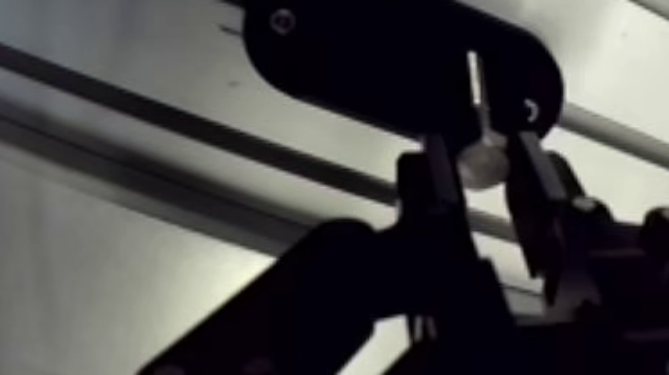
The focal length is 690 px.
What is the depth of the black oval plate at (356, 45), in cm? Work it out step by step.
Actual span ≈ 10.5 cm
Edges: (244, 0), (561, 112)
Span in the image = √((561 − 244)² + (112 − 0)²) = 336 px
Distance from the camera = focal length × actual span ÷ span in the image = 690 × 10.5 ÷ 336 = 21.6 cm
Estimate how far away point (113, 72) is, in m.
0.217
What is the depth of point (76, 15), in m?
0.208
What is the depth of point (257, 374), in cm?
9.4
